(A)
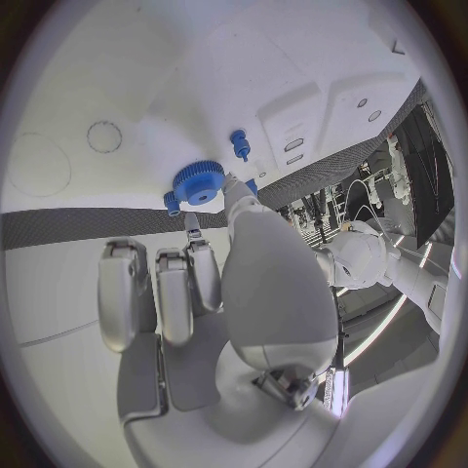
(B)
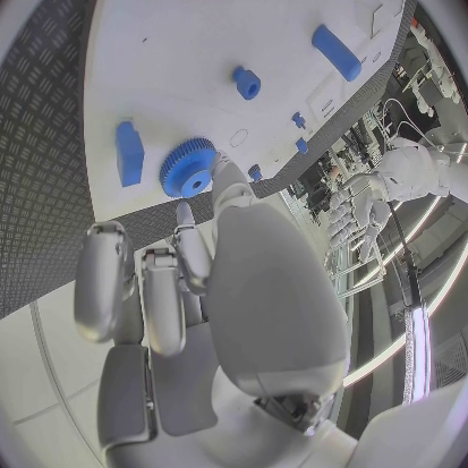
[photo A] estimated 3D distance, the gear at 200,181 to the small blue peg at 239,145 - 1.9 inches.
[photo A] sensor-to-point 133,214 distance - 6.2 inches.
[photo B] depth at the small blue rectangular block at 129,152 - 2.5 inches.
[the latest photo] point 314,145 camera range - 15.1 inches.
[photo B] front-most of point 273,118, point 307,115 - Point 273,118.
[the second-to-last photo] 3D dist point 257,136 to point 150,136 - 3.6 inches.
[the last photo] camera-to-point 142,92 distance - 2.4 inches.
